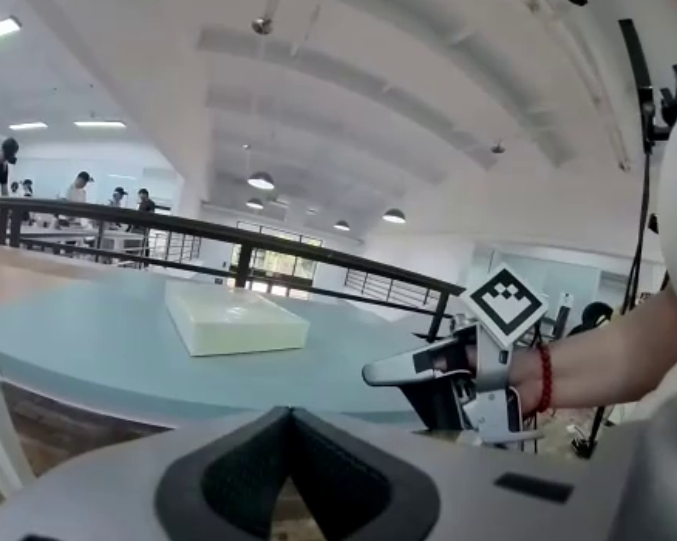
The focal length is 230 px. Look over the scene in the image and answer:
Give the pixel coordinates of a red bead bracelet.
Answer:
(546, 381)

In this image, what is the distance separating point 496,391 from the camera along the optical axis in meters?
0.181

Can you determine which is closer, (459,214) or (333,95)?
(333,95)

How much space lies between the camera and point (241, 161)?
4.930 metres

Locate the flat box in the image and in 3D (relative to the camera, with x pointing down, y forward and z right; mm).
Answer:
[237,323], at (88, 355, -167)

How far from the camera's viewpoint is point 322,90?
3201mm

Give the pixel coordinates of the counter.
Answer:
(105, 350)

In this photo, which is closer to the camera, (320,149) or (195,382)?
(195,382)

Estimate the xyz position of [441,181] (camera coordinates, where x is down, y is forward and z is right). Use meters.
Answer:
(-2.018, 5.179, 2.348)

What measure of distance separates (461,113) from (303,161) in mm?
3178

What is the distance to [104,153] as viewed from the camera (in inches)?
120.23

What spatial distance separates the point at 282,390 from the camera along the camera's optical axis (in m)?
0.295

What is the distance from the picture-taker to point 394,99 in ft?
10.809

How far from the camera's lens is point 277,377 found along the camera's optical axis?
32.7 centimetres

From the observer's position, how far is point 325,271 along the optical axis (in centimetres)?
795.3

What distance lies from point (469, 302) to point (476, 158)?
522.0cm

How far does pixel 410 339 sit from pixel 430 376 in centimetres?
67.9

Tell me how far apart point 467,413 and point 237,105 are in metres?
4.748

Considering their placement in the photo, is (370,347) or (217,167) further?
(217,167)

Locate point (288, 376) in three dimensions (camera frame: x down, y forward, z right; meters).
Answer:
(0.170, 0.343, -0.077)
